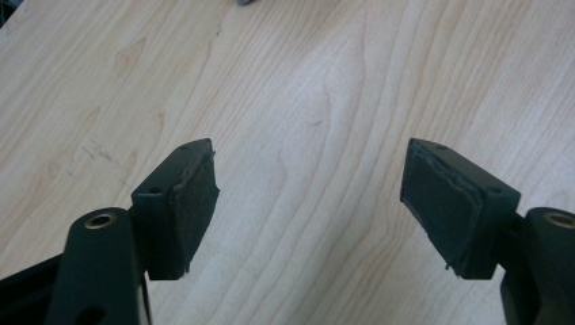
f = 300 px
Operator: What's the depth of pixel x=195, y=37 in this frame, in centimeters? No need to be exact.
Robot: 23 cm
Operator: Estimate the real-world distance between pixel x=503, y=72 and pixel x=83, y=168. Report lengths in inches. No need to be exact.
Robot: 11 in
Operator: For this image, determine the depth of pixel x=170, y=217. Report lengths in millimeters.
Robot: 72 mm
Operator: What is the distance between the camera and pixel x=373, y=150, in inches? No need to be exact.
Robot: 6 in
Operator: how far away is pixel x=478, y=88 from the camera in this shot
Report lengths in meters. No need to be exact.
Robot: 0.16 m
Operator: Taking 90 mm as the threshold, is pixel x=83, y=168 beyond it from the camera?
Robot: yes
